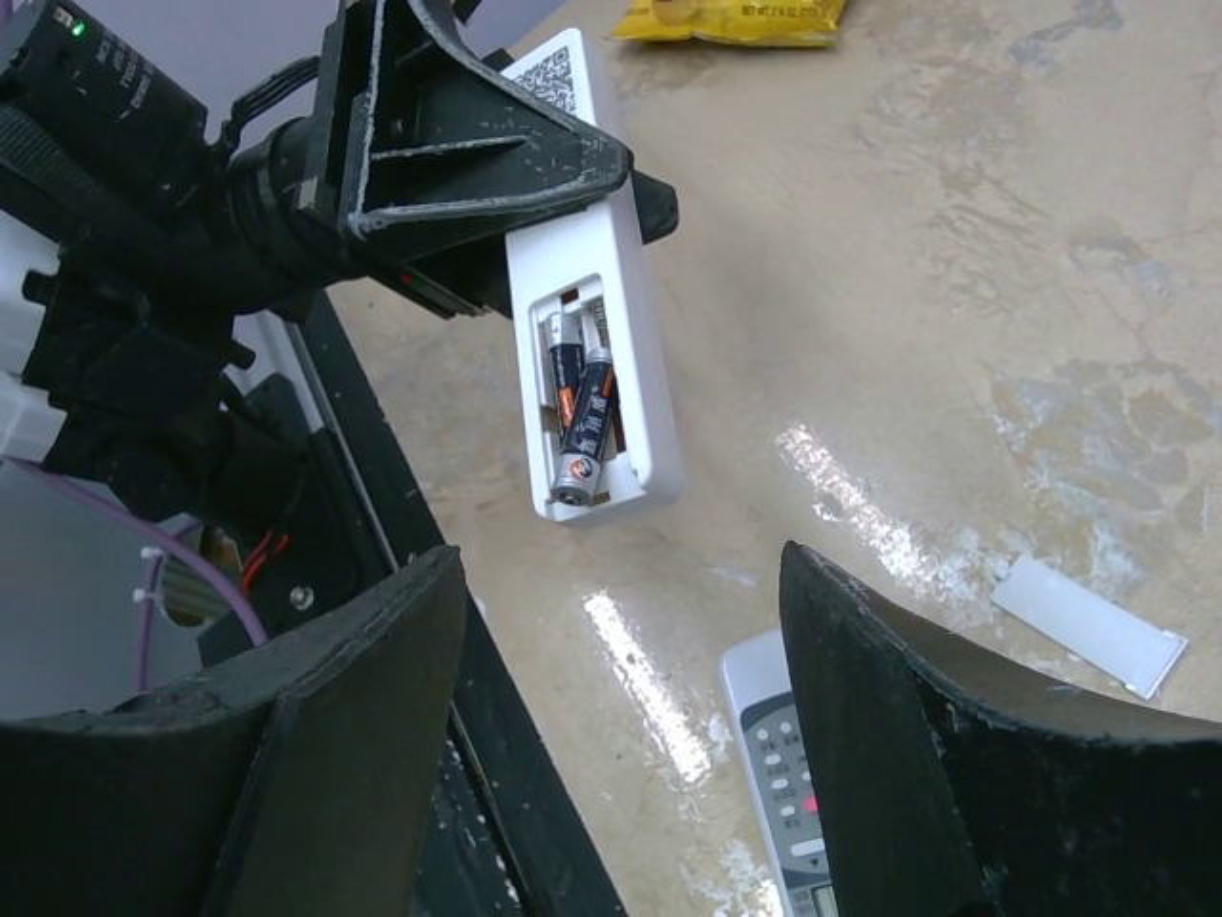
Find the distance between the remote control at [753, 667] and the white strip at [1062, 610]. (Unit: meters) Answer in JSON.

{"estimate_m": 0.121}

